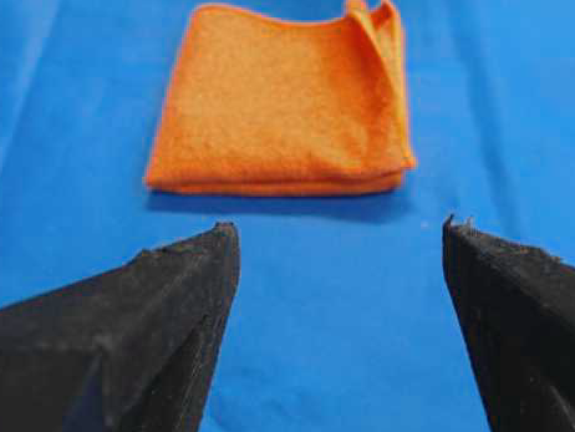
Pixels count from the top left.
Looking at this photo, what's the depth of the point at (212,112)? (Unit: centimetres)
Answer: approximately 46.8 cm
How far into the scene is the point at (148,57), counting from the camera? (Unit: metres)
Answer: approximately 0.526 m
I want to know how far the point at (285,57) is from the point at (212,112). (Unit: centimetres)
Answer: approximately 6.8 cm
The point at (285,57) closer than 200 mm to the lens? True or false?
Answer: false
